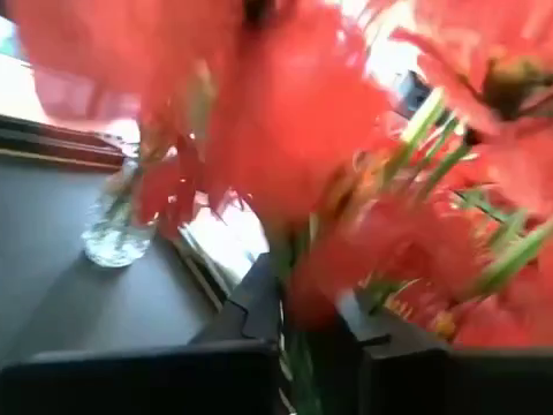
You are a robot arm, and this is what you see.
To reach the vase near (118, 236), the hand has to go left.
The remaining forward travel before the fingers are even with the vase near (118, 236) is 10in.
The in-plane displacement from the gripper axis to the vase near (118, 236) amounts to 7in left and 4in down.
